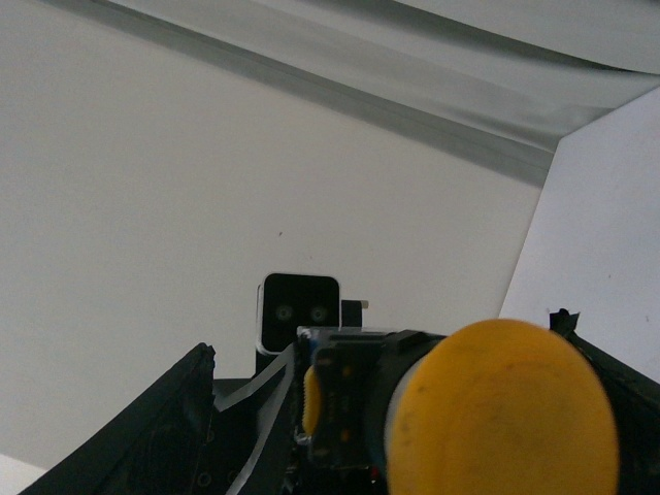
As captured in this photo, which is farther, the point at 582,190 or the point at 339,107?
the point at 339,107

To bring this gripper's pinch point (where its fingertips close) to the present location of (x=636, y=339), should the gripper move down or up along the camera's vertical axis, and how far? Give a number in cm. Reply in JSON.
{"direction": "down", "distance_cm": 6.6}

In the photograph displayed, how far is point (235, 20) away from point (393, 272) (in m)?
0.47

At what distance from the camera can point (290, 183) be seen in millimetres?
716

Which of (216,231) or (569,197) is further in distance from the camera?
(216,231)

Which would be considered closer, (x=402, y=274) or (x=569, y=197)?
(x=569, y=197)

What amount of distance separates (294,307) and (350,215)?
52.7 cm

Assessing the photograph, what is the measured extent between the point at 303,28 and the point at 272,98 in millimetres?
157

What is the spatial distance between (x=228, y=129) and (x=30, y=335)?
50.3 centimetres

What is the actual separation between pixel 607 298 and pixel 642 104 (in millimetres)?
254

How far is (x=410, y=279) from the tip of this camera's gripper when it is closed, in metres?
0.64

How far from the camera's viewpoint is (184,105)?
0.71 m

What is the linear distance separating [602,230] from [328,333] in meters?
0.55

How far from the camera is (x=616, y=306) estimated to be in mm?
453

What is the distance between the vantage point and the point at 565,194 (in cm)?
63.5

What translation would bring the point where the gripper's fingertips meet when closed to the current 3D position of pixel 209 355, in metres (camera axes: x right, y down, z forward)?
(-0.037, 0.002, -0.002)

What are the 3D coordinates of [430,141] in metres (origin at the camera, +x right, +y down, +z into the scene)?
(0.175, -0.194, 0.717)

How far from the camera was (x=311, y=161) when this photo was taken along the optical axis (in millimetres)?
716

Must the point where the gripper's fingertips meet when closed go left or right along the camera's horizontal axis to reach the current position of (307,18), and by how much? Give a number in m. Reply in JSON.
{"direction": "left", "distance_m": 0.037}

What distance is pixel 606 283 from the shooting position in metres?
0.48

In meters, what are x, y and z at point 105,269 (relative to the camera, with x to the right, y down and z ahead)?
(-0.394, 0.030, 0.716)

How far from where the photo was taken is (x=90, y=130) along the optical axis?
712 millimetres

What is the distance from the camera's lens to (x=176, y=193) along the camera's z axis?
2.344 ft

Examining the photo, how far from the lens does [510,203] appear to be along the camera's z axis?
72.4cm

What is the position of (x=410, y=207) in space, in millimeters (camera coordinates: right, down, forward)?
(141, -79, 721)
